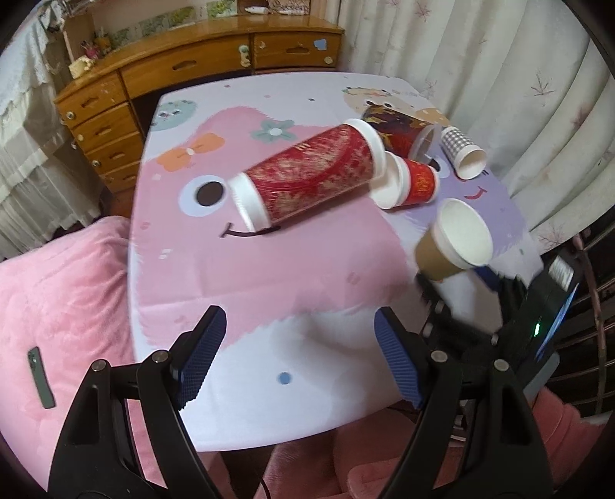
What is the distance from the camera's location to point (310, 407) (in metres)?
0.194

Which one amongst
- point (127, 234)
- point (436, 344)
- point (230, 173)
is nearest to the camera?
point (436, 344)

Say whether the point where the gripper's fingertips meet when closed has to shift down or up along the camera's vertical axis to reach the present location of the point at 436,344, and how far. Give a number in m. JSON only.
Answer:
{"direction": "down", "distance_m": 0.052}

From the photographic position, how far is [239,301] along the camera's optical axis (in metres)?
0.238

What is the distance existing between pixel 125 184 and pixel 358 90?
1.238m

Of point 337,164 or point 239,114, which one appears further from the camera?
point 239,114

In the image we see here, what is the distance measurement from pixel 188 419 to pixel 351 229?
29.2 centimetres

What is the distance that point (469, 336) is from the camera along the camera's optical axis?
152 mm

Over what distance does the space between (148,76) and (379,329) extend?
3.404 ft

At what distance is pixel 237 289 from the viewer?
0.244 m

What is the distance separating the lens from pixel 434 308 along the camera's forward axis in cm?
18.5

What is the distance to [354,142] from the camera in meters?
0.244

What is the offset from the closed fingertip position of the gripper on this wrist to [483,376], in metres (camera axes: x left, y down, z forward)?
(-0.070, 0.017, -0.071)

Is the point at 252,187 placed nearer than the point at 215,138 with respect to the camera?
Yes

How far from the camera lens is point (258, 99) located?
416 mm

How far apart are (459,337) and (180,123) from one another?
53.1 centimetres

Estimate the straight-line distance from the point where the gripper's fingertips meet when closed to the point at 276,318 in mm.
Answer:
115

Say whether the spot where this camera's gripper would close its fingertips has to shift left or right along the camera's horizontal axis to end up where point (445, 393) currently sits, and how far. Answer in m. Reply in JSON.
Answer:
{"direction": "right", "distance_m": 0.046}

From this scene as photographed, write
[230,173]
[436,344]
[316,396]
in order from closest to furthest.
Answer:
1. [436,344]
2. [316,396]
3. [230,173]

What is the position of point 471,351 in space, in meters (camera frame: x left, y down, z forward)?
(-0.136, 0.087, 0.139)

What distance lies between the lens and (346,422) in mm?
188

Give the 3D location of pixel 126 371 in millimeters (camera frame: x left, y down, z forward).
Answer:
(68, 50, 62)

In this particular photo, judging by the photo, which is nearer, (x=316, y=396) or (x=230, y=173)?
(x=316, y=396)

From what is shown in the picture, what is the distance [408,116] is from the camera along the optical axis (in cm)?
30.3

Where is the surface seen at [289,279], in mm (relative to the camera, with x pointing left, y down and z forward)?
(14, 40, 254)

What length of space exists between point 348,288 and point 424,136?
0.233 m

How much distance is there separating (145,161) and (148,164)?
12 millimetres
